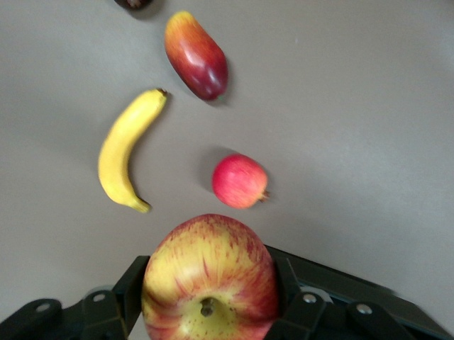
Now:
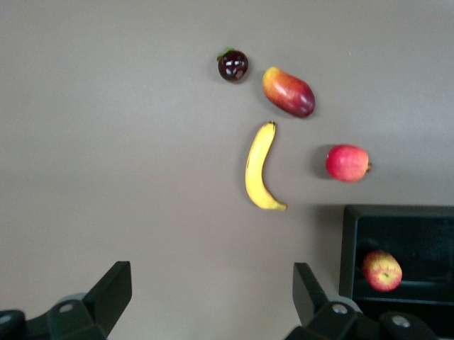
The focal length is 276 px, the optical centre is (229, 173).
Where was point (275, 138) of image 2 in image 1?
[162, 114]
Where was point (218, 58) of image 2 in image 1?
out of view
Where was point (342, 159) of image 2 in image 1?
[231, 174]
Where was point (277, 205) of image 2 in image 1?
[135, 203]
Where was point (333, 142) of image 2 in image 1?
[234, 148]
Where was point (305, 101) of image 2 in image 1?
[212, 78]
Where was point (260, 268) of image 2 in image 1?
[92, 276]
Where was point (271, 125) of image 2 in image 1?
[159, 93]
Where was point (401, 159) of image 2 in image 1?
[308, 199]
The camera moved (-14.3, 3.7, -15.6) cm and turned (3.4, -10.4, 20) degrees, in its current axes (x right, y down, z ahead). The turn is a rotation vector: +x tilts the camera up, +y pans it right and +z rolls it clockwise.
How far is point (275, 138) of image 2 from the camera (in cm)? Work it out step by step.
In image 1: (162, 114)
Lens distortion: small
Without the rotation = (162, 114) rotated by (-3.4, 10.4, -20) degrees = (200, 149)
Shift in x = 200 − 275 = -75 px
Pixels from centre = 200 − 229 = -29 px
Depth = (focal length × move right − pixels from centre × move ahead) ÷ shift = (276 × (-14.3) − (-29) × (-15.6)) ÷ (-75) = (-3946.8 − 452.4) ÷ (-75) = -4399.2 ÷ (-75) = 58.7 cm
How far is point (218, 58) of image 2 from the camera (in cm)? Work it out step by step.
In image 1: out of view, so can't triangulate
Depth by eye ≈ 55.3 cm
